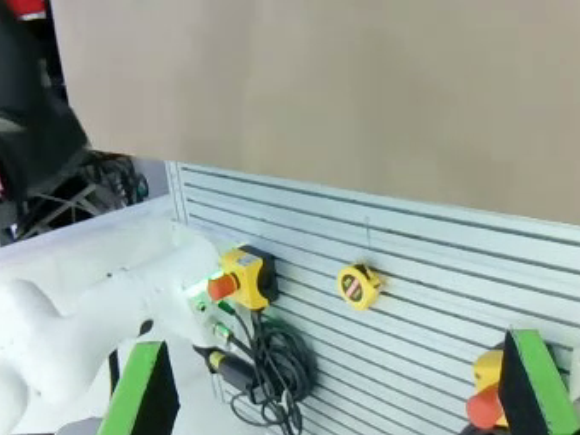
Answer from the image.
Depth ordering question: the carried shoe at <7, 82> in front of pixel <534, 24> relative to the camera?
no
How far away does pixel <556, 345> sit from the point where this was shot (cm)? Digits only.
61
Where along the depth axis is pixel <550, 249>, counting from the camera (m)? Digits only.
0.58
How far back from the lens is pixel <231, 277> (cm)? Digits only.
96
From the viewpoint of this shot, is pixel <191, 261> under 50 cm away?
no
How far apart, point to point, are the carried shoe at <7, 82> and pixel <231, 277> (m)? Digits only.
0.52
